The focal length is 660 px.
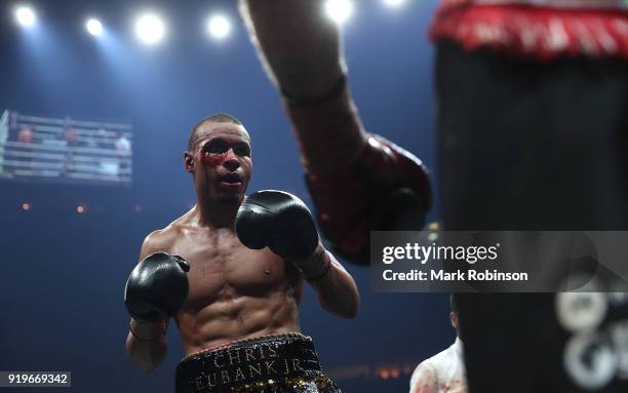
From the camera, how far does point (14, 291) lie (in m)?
7.25

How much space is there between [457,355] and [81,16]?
566 cm

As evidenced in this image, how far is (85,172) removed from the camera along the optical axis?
23.6 feet

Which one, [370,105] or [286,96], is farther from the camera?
[370,105]

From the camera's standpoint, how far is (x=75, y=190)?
7.46 m

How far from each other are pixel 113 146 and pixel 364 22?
10.4 ft

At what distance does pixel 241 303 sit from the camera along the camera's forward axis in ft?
8.60

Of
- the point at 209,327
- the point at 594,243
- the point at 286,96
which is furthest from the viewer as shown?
the point at 209,327

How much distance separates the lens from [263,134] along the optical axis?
26.8 ft

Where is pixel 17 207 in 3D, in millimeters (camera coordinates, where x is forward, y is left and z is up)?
(7219, 3243, -124)

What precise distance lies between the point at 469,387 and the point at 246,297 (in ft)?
6.24

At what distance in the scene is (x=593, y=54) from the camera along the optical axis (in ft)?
2.38

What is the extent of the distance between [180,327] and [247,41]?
5729 millimetres

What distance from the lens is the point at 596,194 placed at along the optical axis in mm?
717

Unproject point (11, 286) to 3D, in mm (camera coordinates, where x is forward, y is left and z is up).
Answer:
(7242, 3321, -992)

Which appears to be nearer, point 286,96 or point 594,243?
point 594,243

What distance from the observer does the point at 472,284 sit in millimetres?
830

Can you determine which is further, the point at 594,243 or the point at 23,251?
the point at 23,251

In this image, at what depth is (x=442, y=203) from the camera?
32.5 inches

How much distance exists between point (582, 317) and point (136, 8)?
23.7 feet

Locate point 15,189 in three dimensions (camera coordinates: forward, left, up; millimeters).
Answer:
(7152, 3236, 78)

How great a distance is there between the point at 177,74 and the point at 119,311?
2857 millimetres

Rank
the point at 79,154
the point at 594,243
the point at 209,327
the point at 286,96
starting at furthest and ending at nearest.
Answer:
the point at 79,154
the point at 209,327
the point at 286,96
the point at 594,243
